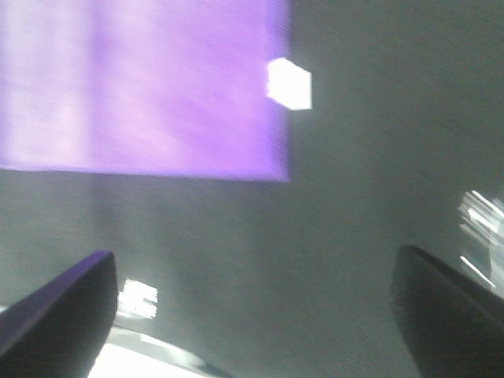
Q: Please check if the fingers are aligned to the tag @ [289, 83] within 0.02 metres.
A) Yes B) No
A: B
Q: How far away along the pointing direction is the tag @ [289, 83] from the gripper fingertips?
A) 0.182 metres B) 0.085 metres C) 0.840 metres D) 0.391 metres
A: A
